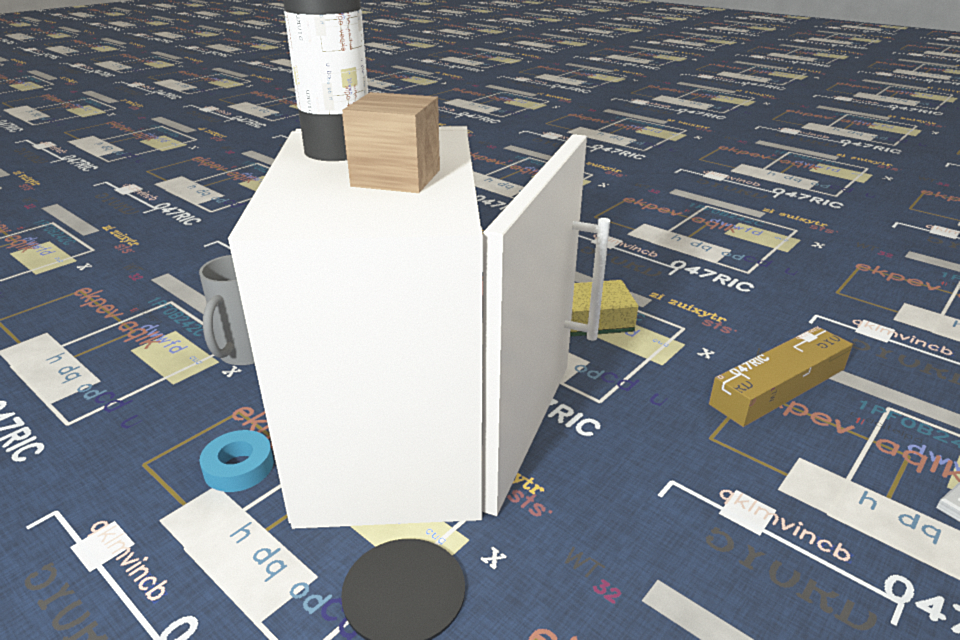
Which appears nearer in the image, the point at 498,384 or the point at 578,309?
the point at 498,384

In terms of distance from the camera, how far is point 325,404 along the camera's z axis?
522 mm

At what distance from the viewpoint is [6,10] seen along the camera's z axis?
123.17 inches

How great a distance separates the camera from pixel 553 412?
72.4cm

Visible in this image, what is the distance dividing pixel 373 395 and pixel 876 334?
2.191 feet

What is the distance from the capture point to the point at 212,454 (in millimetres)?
642

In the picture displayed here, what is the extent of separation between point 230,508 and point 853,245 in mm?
973

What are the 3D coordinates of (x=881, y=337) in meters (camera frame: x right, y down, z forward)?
(0.499, 0.022, 0.848)

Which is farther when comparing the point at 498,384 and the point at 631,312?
the point at 631,312

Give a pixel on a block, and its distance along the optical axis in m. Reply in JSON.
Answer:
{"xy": [392, 141], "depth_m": 0.502}

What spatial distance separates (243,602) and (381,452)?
15.5 cm

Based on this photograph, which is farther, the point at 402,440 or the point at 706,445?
the point at 706,445

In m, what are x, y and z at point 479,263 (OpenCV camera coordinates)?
(0.000, -0.039, 0.466)

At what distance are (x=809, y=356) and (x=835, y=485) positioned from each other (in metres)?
0.163

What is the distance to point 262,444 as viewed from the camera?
65.4 cm

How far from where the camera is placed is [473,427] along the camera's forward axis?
1.781ft

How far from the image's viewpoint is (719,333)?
2.805 ft

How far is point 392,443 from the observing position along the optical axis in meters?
0.547
